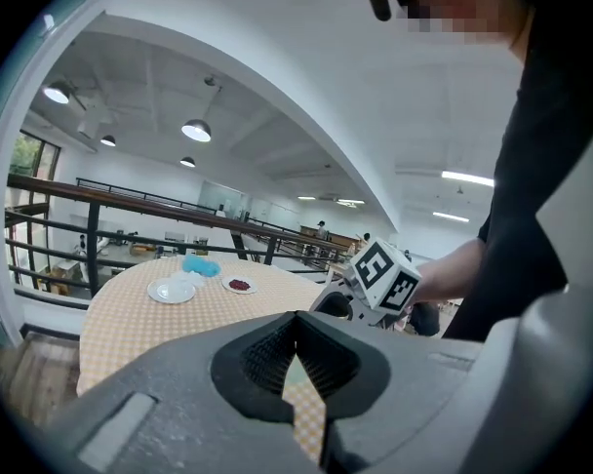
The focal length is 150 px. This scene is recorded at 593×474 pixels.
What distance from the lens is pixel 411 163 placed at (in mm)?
3008

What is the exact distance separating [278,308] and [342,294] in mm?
343

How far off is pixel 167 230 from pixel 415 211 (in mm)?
10029

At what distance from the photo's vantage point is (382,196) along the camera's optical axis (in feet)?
10.263

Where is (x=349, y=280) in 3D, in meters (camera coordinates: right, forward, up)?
(0.082, 0.215, -0.067)

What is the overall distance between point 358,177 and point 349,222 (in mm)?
4473

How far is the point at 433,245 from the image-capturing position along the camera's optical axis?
4405mm

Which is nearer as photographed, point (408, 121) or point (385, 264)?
point (385, 264)

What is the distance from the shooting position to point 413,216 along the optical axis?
198.86 inches

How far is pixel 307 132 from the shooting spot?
1472mm

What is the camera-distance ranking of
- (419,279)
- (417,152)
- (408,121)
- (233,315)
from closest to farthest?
(419,279), (233,315), (408,121), (417,152)

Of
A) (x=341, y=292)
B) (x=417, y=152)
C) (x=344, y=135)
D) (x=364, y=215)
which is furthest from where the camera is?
(x=364, y=215)

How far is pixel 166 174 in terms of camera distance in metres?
4.344

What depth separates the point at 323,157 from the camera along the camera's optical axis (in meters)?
4.392

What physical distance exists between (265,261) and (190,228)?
5.867m

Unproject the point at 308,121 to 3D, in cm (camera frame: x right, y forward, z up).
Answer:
(12.6, 129.3, 119.3)

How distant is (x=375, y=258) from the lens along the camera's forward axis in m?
0.189

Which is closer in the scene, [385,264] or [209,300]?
[385,264]

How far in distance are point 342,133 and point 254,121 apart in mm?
3035

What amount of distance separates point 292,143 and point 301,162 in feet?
3.411

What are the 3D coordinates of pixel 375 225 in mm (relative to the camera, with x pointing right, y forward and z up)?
(3416, 5969, 497)

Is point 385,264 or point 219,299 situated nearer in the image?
point 385,264

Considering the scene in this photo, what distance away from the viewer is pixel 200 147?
4.510 meters
